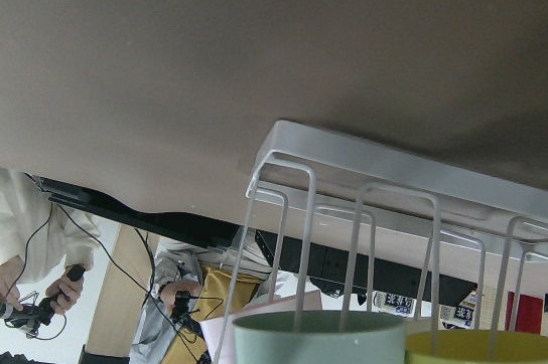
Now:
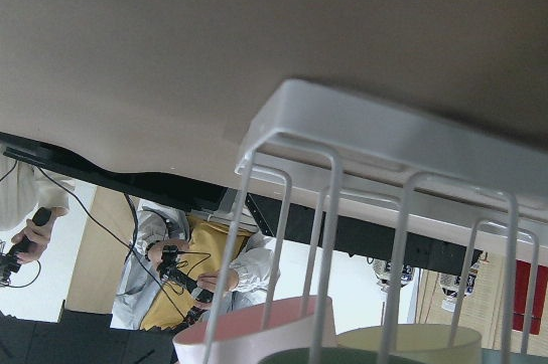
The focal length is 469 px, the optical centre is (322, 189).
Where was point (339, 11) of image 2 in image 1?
[298, 83]
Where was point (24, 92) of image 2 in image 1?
[94, 139]
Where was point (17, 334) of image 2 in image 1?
out of view
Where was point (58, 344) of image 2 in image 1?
out of view
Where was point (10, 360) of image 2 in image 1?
out of view
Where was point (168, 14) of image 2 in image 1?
[210, 86]
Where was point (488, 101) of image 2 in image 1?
[392, 129]
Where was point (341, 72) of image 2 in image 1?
[307, 115]
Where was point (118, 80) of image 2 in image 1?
[169, 127]
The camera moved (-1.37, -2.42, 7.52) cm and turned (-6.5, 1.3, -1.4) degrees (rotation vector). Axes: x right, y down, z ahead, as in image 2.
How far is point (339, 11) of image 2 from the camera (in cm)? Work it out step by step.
In image 1: (298, 83)
Lens distortion: small
Corrected for the turn = (298, 83) rotated by (6.5, -1.3, 1.4) degrees = (290, 24)
Shift in x = 290 − 339 = -49 px
Pixels from centre = 290 − 322 = -32 px
Depth = (focal length × move right − pixels from centre × move ahead) / shift = (469 × (-1.37) − (-32) × 7.52) / (-49) = (-642.53 − (-240.64)) / (-49) = -401.89 / (-49) = 8.2 cm
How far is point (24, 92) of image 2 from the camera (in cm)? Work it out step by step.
In image 1: (94, 139)
Lens distortion: small
Corrected for the turn = (94, 139) rotated by (6.5, -1.3, 1.4) degrees = (78, 77)
Shift in x = 78 − 24 = 54 px
Pixels from centre = 78 − 322 = -244 px
Depth = (focal length × move right − pixels from centre × move ahead) / shift = (469 × (-1.37) − (-244) × 7.52) / 54 = (-642.53 − (-1834.88)) / 54 = 1192.35 / 54 = 22.1 cm
